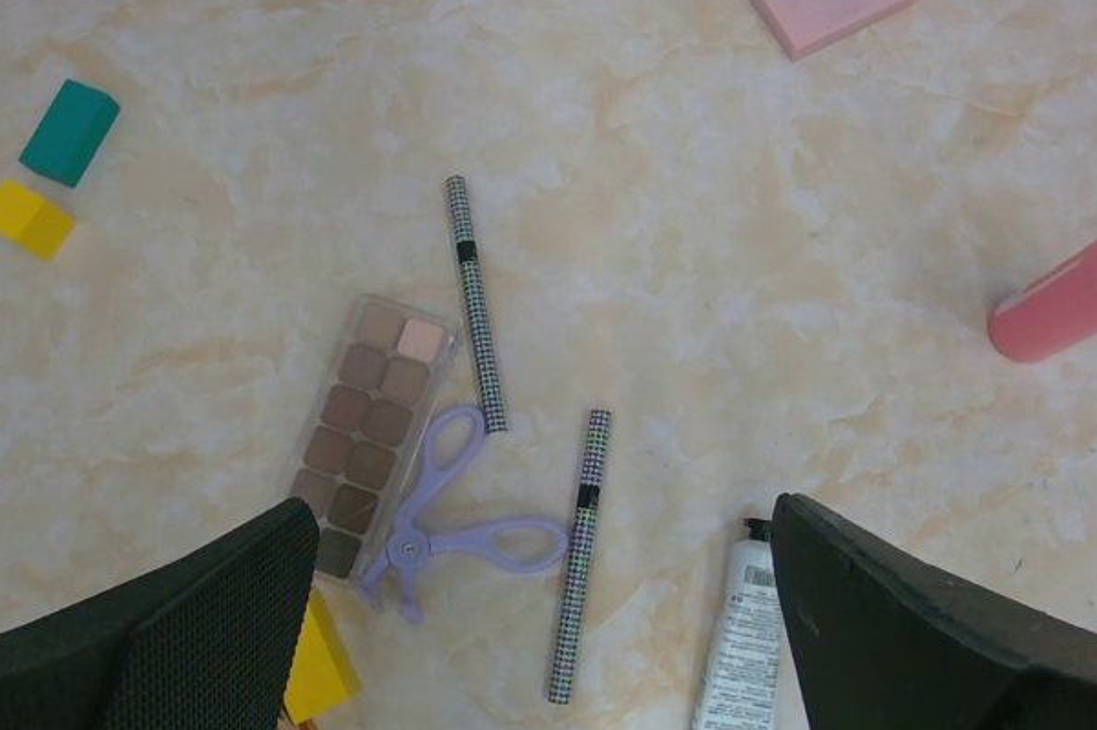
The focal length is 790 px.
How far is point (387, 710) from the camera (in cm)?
34.1
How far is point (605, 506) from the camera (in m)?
0.357
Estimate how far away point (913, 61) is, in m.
0.401
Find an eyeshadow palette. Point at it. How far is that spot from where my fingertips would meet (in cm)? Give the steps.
Where the fingertips would meet: at (542, 515), depth ≈ 14.9 cm
Eyeshadow palette: at (397, 344), depth ≈ 37.3 cm
Forward = object depth - fingertip depth = 37.3 - 14.9 = 22.4 cm
Right of the fingertips ≈ -6.9 cm
Down from the fingertips ≈ -5.2 cm
Total distance = √(forward² + right² + down²) = √(22.4² + (-6.9)² + (-5.2)²) = 24.0 cm
